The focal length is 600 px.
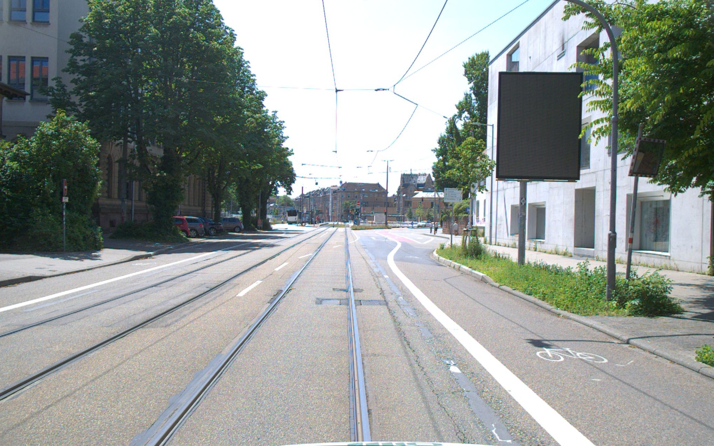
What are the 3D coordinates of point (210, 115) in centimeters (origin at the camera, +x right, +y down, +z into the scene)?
(-901, -588, 3545)

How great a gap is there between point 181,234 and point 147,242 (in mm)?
3152

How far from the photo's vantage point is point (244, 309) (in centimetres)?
1038

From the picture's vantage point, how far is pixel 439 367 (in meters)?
6.41

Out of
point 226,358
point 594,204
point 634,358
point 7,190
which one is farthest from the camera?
point 594,204

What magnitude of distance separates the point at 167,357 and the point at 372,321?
3.62 metres

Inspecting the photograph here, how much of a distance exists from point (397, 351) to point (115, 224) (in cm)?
4081

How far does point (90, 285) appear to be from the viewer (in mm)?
14356

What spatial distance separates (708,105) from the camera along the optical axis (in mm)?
11048

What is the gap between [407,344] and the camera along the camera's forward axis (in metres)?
7.69

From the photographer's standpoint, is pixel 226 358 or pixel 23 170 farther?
pixel 23 170

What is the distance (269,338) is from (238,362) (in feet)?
4.62

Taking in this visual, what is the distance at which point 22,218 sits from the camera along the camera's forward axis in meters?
23.6

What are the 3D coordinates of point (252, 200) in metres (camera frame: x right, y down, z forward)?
(-12.77, -2.07, 69.25)

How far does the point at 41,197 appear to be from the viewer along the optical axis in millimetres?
23658

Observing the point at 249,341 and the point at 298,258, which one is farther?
the point at 298,258

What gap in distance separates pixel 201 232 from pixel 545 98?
31814 millimetres

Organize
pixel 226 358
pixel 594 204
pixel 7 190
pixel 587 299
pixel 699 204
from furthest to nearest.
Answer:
pixel 594 204 → pixel 7 190 → pixel 699 204 → pixel 587 299 → pixel 226 358

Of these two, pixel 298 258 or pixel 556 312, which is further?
pixel 298 258

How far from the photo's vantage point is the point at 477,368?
651 cm

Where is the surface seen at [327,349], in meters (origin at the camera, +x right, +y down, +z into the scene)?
(-0.43, 1.51, 7.32)

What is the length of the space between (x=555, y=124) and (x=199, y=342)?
13699 millimetres

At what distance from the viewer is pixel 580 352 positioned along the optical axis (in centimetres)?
757
